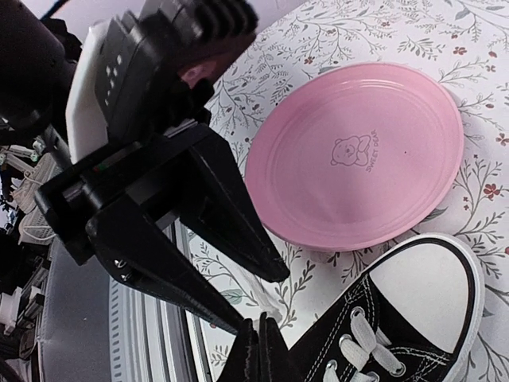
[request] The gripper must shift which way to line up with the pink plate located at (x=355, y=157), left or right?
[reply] right
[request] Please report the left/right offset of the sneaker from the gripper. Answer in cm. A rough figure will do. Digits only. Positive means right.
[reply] 8
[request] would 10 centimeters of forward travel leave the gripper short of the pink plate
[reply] Yes
